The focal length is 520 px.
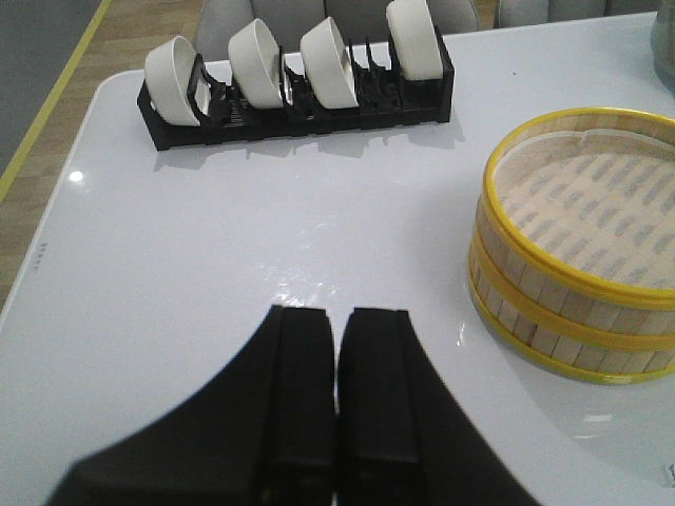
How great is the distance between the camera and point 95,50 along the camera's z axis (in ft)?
8.514

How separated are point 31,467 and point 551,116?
0.550 m

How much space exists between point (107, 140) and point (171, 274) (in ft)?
0.933

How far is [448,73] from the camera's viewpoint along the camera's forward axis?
25.46 inches

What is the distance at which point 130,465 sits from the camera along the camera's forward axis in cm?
6.3

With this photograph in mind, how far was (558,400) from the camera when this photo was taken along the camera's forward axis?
1.433 feet

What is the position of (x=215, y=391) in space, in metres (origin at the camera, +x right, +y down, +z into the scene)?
(-0.019, 0.025, 0.081)

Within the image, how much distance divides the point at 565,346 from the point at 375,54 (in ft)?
1.867

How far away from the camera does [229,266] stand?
22.18 inches

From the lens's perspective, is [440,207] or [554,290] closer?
[554,290]

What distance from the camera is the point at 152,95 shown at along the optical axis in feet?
2.147

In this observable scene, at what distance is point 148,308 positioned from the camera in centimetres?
53.5

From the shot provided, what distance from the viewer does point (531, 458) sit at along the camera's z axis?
1.340 ft

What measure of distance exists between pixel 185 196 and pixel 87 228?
11.8 centimetres

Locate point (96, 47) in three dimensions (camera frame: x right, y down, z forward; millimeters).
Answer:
(-1211, -910, 2612)

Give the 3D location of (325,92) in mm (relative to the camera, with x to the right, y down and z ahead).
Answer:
(-17, -174, 657)

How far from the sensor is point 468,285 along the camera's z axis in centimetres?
51.9

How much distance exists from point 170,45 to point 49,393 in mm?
428

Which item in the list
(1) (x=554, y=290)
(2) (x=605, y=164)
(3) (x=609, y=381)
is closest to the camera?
(1) (x=554, y=290)

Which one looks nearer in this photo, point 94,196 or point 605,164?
point 605,164

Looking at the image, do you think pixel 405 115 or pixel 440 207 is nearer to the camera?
pixel 440 207

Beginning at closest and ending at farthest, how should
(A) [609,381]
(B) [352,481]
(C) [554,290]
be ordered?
(B) [352,481] < (C) [554,290] < (A) [609,381]

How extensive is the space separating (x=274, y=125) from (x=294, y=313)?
60.7 cm
